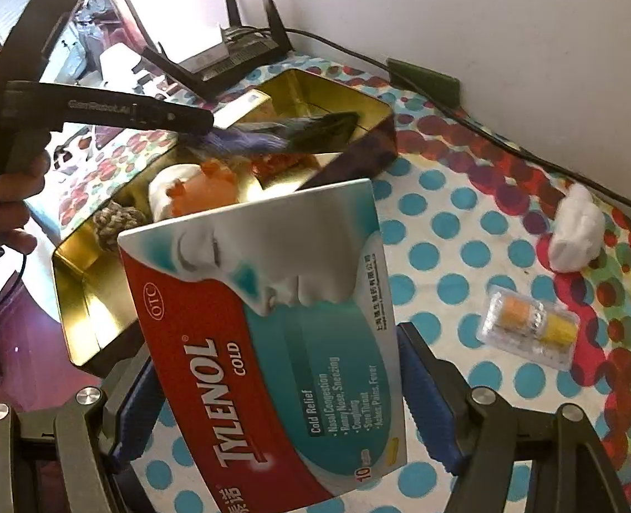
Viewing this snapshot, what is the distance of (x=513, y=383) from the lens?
0.605ft

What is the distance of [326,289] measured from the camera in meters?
0.093

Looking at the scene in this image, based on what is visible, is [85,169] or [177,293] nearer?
[177,293]

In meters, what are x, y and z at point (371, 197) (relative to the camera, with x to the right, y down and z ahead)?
(0.016, -0.017, 0.097)

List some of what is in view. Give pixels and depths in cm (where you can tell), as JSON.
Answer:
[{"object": "white wad", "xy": [573, 232], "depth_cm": 18.9}, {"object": "Tylenol Cold box", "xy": [269, 337], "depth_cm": 8.9}, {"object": "gold tin box", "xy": [85, 271], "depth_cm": 31.4}, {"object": "black router", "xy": [229, 48], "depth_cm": 43.5}, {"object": "clear blister pack", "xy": [530, 326]}]

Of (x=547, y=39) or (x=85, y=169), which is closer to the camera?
(x=547, y=39)

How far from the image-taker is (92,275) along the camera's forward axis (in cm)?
31.0

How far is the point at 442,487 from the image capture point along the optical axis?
16.3cm

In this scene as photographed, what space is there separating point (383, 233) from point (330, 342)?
18.4 cm

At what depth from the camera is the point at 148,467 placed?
0.660 ft

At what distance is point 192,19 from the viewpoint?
2.150ft

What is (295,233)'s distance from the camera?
0.089 metres

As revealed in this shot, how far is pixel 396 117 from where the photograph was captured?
333 millimetres

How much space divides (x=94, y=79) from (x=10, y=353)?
1.559 meters

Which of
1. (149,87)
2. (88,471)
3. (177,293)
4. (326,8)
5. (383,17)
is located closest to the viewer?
(88,471)

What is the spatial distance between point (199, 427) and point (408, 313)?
0.173m

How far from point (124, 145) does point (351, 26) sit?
14.62 inches

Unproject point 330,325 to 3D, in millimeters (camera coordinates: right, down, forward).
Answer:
(4, 19, 93)
